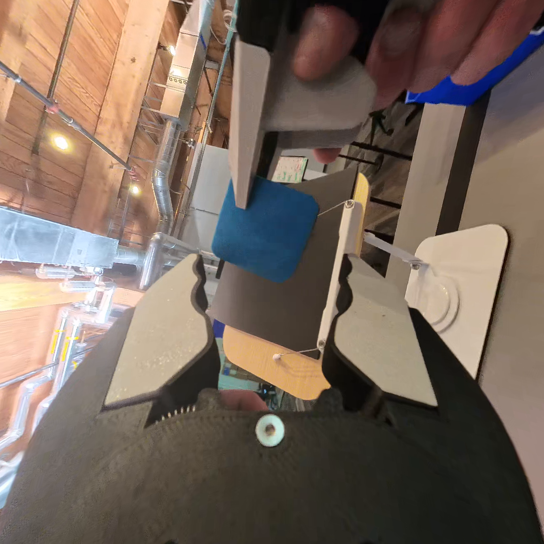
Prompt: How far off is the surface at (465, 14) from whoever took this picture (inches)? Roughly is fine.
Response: Roughly 3 inches

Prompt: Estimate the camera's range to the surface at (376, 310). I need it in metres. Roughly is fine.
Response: Roughly 0.08 metres

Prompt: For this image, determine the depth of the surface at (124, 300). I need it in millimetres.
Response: Roughly 2638 millimetres

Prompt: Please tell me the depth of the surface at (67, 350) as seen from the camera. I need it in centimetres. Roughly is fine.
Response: Roughly 239 centimetres

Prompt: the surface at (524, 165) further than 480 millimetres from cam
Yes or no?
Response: No

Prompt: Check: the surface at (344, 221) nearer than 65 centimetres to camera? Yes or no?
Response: Yes

